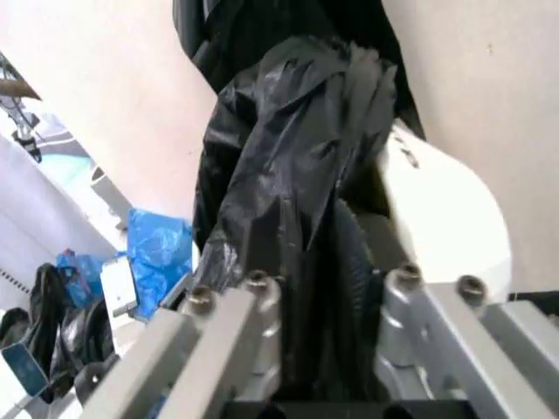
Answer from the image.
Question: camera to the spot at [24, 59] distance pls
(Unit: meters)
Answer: 0.555 m

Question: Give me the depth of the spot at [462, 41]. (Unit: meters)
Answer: 0.331 m

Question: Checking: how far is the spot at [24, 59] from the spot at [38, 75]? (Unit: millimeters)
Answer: 27 mm

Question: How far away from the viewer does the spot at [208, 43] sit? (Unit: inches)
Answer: 14.1 in

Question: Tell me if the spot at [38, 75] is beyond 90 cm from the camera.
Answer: no

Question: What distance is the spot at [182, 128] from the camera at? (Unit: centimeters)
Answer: 54.1 cm

